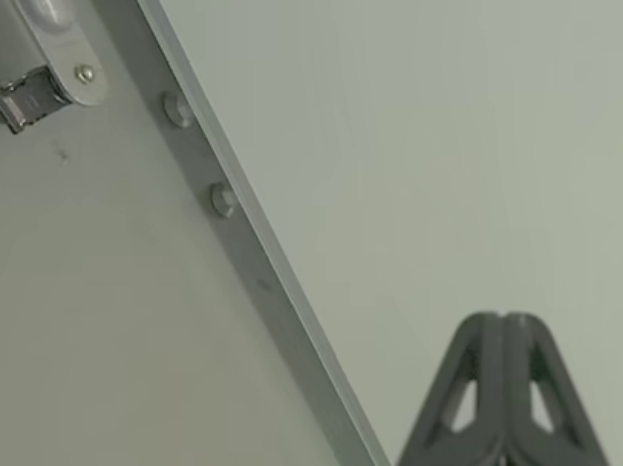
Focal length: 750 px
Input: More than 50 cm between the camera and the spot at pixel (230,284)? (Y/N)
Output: Y
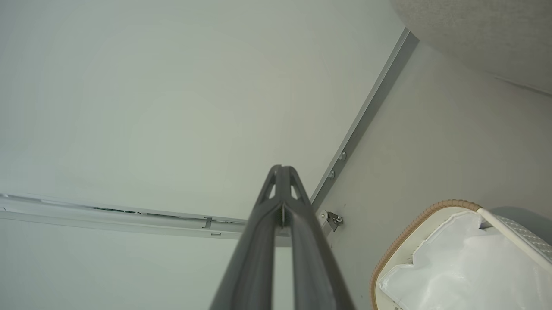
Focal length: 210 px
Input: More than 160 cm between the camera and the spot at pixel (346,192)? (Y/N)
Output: N
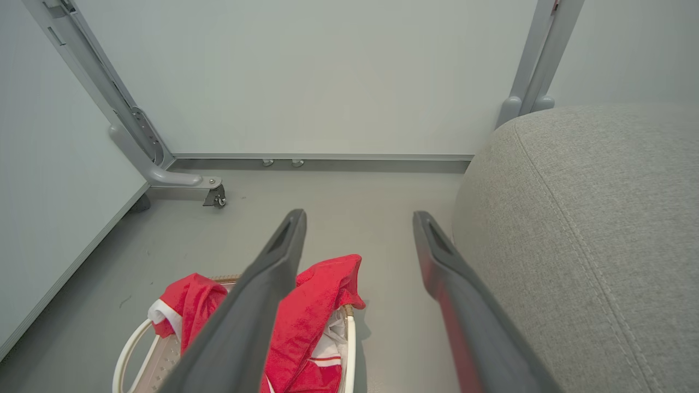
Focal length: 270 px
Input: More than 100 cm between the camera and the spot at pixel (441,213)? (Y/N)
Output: N
